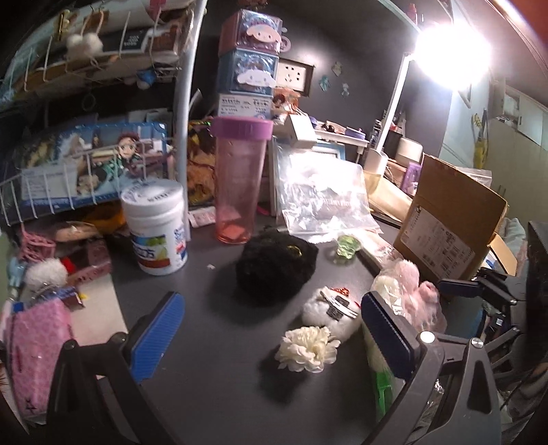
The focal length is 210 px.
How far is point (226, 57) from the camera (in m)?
0.271
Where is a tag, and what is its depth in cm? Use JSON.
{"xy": [331, 308], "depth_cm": 18.6}
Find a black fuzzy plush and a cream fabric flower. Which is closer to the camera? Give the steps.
Black fuzzy plush: pixel (274, 270), depth ≈ 19.5 cm
Cream fabric flower: pixel (307, 347), depth ≈ 14.5 cm
Depths: 14.5 < 19.5
Answer: cream fabric flower
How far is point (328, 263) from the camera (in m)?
0.286
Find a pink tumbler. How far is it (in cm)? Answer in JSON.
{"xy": [238, 181], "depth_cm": 24.4}
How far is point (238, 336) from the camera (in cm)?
17.5
